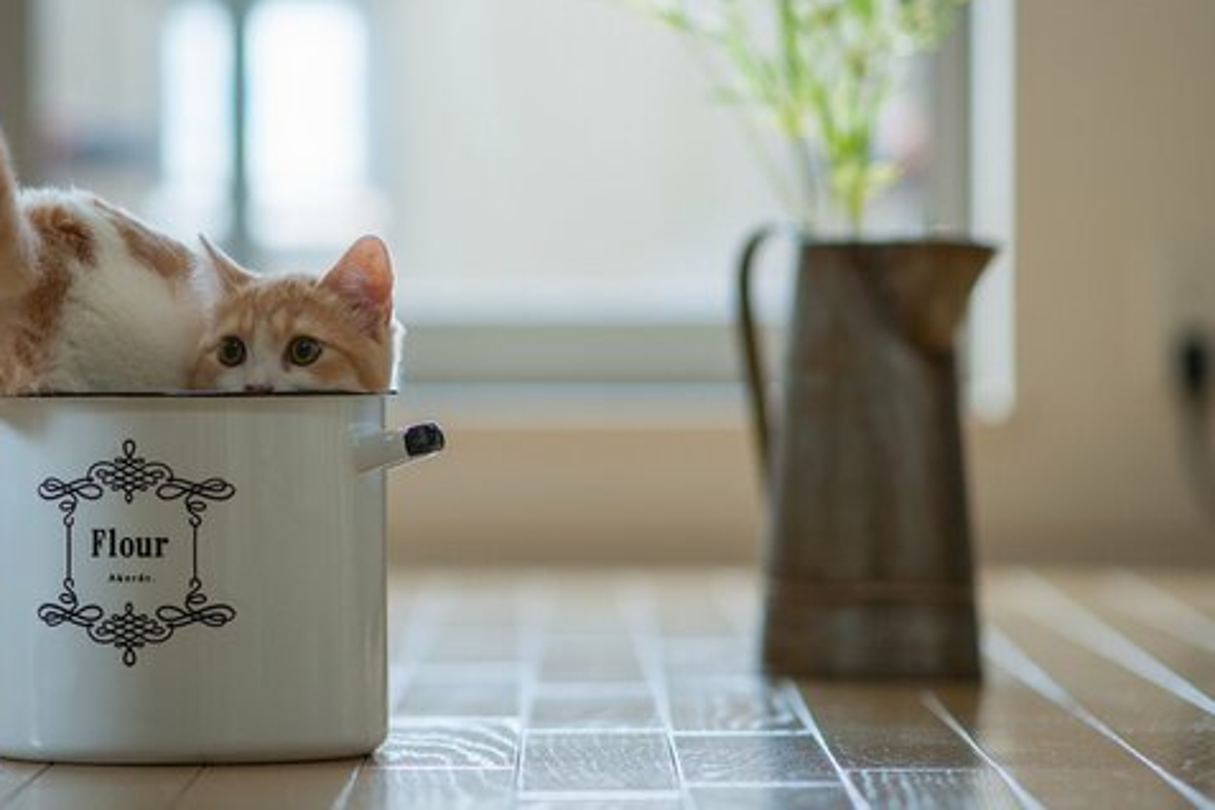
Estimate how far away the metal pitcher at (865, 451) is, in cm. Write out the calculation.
Edges: (865, 239), (851, 679)
Physical size ≈ 26.3 cm
Size in pixels = √((865 - 851)² + (679 - 239)²) = 440 px
Focal length ≈ 3290 px
Distance = focal length × physical size / size in pixels = 3290 × 26.3 / 440 = 196.7 cm
